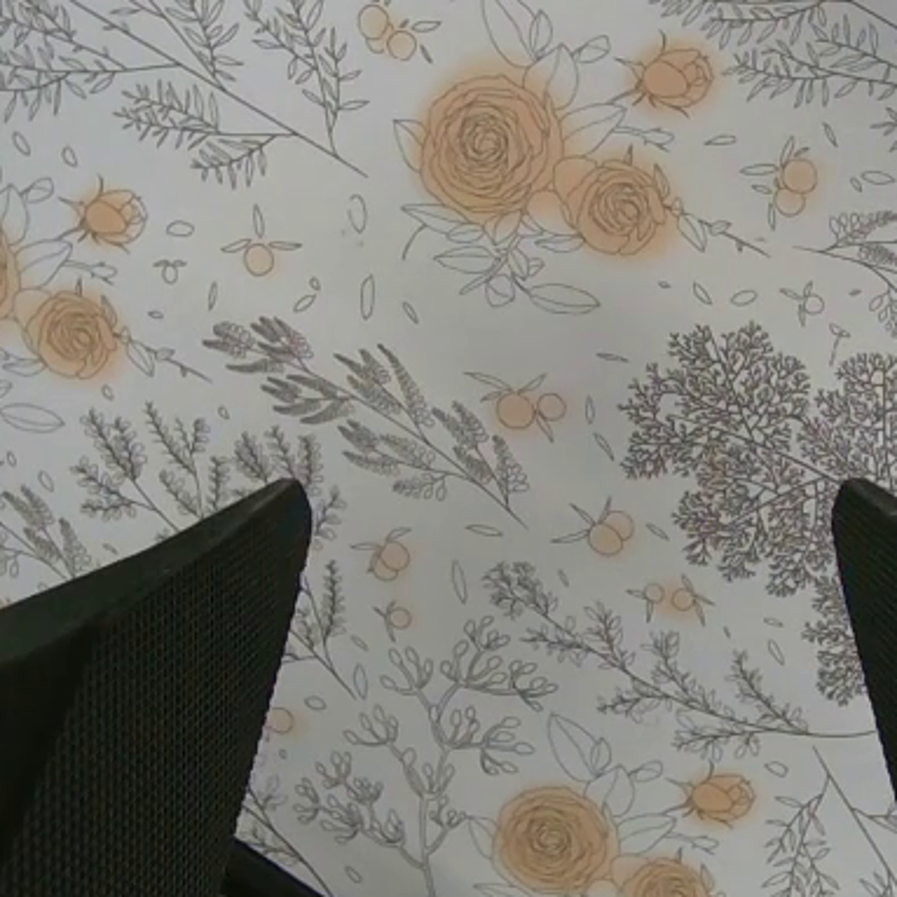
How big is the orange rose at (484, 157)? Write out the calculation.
Actual span ≈ 3.9 cm
Edges: (460, 209), (519, 84)
Span in pixels = √((519 − 460)² + (209 − 84)²) = 138 px
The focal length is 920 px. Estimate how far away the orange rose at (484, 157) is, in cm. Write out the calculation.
Depth = focal length × actual span / span in pixels = 920 × 3.9 / 138 = 26.0 cm
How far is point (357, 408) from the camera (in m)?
0.28
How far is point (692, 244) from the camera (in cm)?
26.5
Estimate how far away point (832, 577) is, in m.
0.28
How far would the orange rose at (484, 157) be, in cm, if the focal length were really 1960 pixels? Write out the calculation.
Depth = focal length × actual span / span in pixels = 1960 × 3.9 / 138 = 55.4 cm
